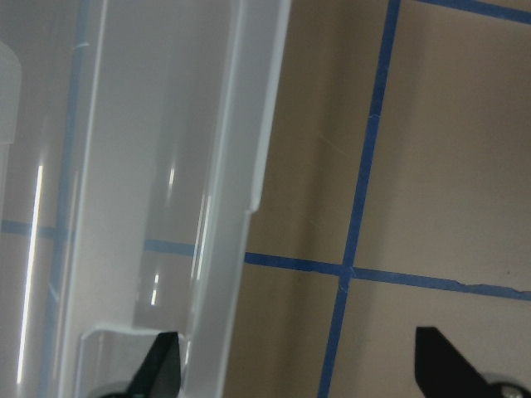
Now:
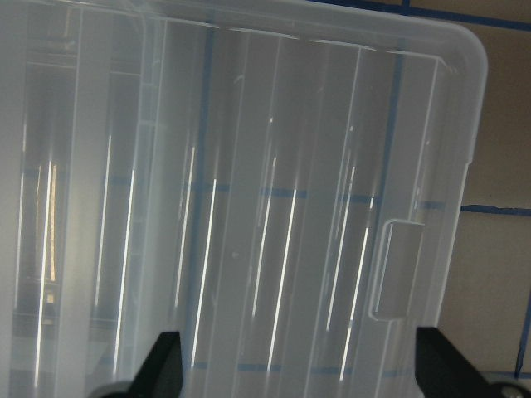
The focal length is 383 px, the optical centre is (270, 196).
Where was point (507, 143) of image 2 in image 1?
out of view
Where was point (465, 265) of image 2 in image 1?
hidden
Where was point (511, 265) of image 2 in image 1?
out of view
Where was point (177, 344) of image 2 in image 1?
on the gripper
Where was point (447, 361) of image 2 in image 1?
on the gripper
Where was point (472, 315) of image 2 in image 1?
out of view
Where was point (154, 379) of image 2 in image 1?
on the gripper
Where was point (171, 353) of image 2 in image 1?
on the gripper
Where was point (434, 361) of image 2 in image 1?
on the gripper
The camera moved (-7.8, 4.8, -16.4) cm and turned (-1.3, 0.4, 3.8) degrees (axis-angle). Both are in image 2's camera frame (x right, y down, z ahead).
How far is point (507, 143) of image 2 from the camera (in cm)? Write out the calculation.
Match in image 1: out of view, so can't triangulate
Estimated depth ≈ 50.7 cm
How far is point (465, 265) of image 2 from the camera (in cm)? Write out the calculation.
Match in image 1: hidden, so can't triangulate
Estimated depth ≈ 52.4 cm
